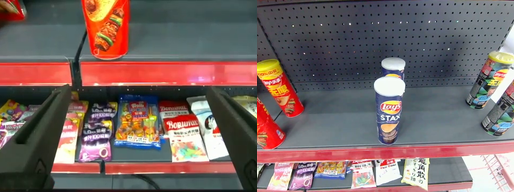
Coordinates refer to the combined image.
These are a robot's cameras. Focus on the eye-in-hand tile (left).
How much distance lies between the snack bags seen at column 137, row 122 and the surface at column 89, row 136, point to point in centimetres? 18.4cm.
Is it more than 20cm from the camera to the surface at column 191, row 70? Yes.
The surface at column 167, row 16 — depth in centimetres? 41.5cm.
